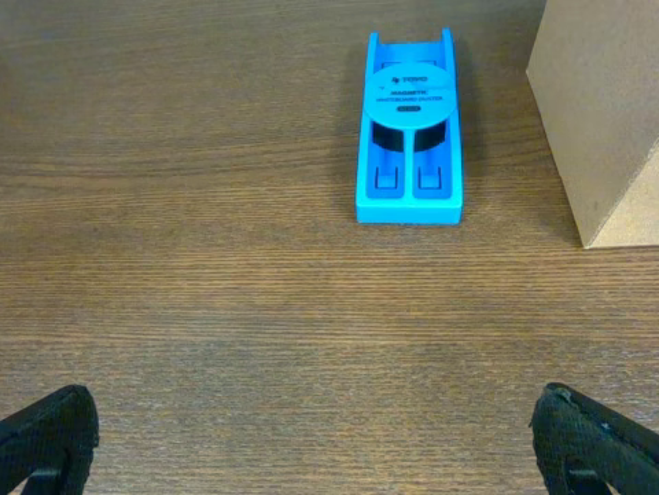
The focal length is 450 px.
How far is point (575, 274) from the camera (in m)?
0.208
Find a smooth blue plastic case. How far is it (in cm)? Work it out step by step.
Position in the image: (411, 172)
Edge pixels: (361, 127), (459, 127)
Apparent span = 459 − 361 = 98 px
Physical span ≈ 5.1 cm
Depth = focal length × physical span ÷ apparent span = 450 × 5.1 ÷ 98 = 23.4 cm
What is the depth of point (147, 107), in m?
0.318
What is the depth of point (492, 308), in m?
0.205
